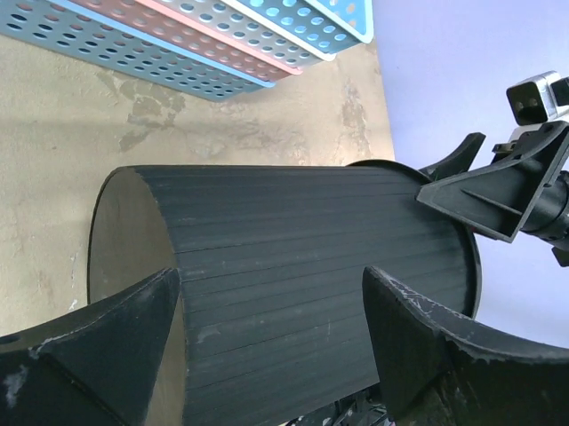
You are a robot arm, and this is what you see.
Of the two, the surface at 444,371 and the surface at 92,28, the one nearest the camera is the surface at 444,371.
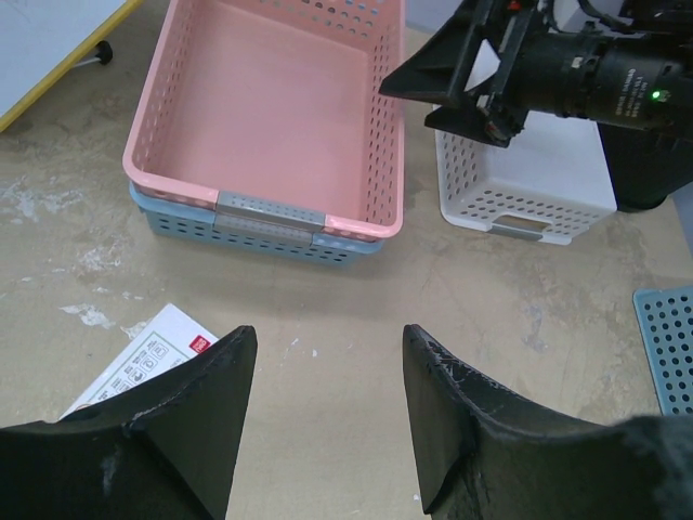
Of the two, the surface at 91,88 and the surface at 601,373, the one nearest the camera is the surface at 91,88.
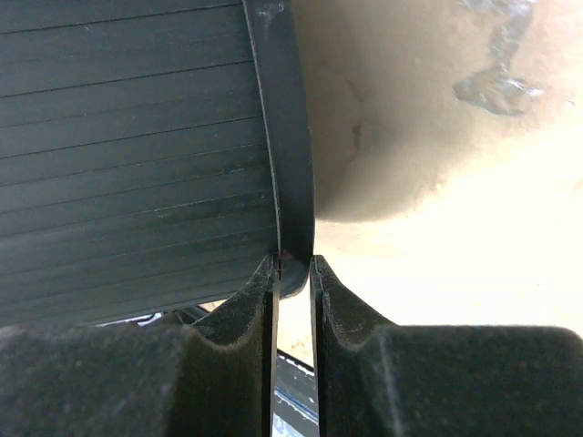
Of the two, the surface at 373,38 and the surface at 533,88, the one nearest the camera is the surface at 533,88.
